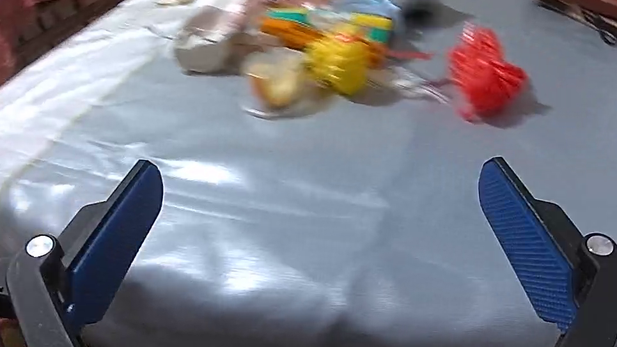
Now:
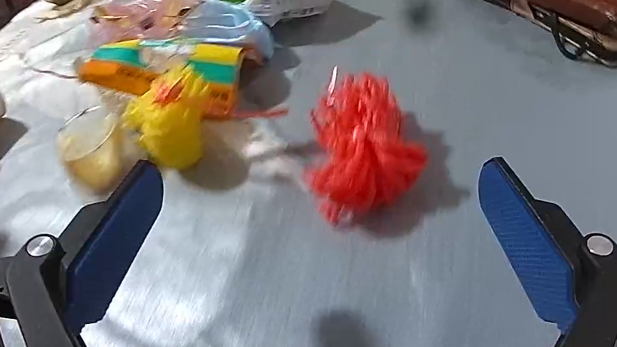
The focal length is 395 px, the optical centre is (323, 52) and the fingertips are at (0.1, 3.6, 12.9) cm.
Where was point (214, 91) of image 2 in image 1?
[369, 45]
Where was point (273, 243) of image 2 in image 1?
[431, 129]
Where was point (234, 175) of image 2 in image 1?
[390, 97]
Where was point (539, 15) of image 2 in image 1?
[587, 17]
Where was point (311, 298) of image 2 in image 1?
[464, 157]
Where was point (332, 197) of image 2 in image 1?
[470, 95]
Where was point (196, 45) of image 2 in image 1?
[353, 14]
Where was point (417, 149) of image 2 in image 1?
[520, 70]
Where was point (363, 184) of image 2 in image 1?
[489, 87]
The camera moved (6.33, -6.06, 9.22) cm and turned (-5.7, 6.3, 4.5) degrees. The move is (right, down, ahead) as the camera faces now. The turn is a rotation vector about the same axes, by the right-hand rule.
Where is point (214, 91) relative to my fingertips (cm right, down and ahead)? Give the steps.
Match in image 1: (369, 45)
Lens distortion: small
With the camera's turn undone = (369, 45) rotated by (5.7, -6.3, -4.5) degrees = (323, 4)
Disparity in x = 323 - 214 = 109 px
Pixels from centre = 323 - 323 = 0 px
Depth = (focal length · move right - pixels from centre · move ahead) / disparity = (395 · 6.33 - 0 · 9.22) / 109 = (2500.35 - 0) / 109 = 2500.35 / 109 = 22.9 cm
Right of the camera ≈ -6.5 cm
Down from the camera ≈ 2.3 cm
Offset = (right, down, depth) - fingertips = (-6.5, 2.3, 22.9) - (0.1, 3.6, 12.9) = (-6.6, -1.3, 10.0) cm
Between the fingers? no
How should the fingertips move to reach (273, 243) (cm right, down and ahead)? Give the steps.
Match in image 1: (431, 129)
Lens distortion: too large to triangulate
Depth ≈ 15.3 cm
Right of the camera ≈ -2.1 cm
Down from the camera ≈ 8.1 cm
Offset = (right, down, depth) - fingertips = (-2.1, 8.1, 15.3) - (0.1, 3.6, 12.9) = (-2.2, 4.5, 2.4) cm
Between the fingers? no
